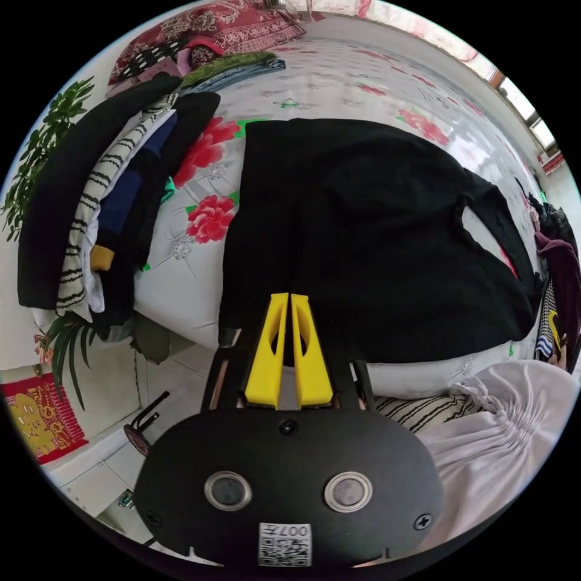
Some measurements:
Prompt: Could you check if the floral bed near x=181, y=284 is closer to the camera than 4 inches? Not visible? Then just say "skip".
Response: no

